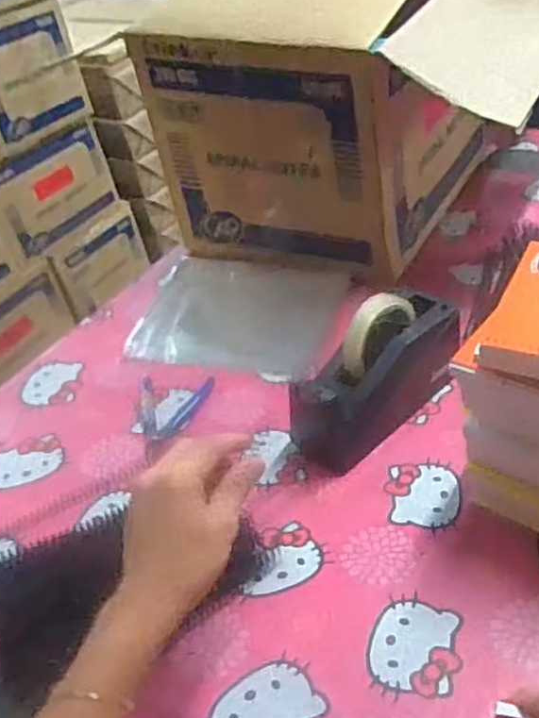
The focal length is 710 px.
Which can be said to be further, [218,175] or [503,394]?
[218,175]

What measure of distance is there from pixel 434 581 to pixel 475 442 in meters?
0.129

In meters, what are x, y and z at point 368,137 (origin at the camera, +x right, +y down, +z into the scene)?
(0.118, -0.255, 0.839)

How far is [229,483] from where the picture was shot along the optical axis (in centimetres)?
50.4

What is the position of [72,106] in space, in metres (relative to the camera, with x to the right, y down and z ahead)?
(-0.552, -0.722, 2.244)

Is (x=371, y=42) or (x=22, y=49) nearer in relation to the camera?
(x=371, y=42)

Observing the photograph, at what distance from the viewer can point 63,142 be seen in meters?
2.250

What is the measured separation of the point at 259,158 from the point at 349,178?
127 mm

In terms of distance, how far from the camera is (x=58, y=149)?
2238 millimetres

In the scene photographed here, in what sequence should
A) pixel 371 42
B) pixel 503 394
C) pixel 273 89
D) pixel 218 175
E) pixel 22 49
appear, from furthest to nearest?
1. pixel 22 49
2. pixel 218 175
3. pixel 273 89
4. pixel 371 42
5. pixel 503 394

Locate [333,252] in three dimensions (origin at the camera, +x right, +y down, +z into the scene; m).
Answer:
(0.091, -0.143, 0.978)

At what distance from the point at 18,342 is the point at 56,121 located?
0.660 meters

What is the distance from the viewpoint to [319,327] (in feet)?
3.379

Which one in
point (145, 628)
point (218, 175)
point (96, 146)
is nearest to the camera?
point (145, 628)

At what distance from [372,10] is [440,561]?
64.6cm

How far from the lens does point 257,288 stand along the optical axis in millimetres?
1054

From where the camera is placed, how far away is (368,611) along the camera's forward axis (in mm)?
582

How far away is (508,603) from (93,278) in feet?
6.879

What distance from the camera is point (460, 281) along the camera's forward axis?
0.955 metres

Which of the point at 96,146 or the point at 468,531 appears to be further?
the point at 96,146

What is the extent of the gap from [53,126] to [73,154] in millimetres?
93

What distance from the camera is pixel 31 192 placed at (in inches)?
86.18

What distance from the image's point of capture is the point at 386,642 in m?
0.556
